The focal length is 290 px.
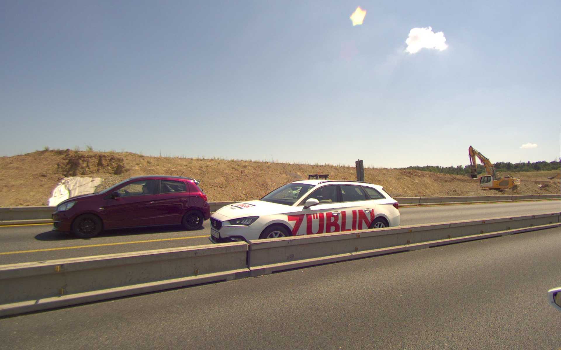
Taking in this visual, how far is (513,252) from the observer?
20.1 ft

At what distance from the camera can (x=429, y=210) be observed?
13571mm

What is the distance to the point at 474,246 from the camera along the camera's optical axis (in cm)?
641

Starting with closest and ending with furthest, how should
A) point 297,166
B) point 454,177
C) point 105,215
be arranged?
1. point 105,215
2. point 297,166
3. point 454,177

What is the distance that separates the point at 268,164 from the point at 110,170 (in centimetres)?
2218

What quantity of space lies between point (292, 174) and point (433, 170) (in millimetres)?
40937

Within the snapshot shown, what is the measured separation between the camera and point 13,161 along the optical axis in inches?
1481

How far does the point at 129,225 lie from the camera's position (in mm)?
7258

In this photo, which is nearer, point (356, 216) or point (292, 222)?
point (292, 222)

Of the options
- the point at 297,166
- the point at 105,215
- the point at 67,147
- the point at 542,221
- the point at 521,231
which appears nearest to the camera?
the point at 105,215

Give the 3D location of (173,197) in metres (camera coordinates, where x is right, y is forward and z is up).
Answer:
(-2.91, 7.70, -0.52)

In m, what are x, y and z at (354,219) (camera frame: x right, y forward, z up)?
(1.54, 6.17, -0.88)

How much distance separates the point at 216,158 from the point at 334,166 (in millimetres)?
22252

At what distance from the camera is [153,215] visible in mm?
7491

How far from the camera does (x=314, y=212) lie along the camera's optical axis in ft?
18.5

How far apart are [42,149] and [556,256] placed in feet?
168

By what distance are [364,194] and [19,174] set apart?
142 ft

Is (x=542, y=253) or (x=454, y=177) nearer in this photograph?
(x=542, y=253)

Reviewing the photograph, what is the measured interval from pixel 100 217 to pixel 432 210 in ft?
43.7

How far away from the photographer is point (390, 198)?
687 centimetres

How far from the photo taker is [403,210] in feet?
23.0

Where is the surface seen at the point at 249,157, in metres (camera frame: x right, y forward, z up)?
(-5.34, 46.54, 2.98)

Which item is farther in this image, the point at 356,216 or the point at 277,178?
the point at 277,178
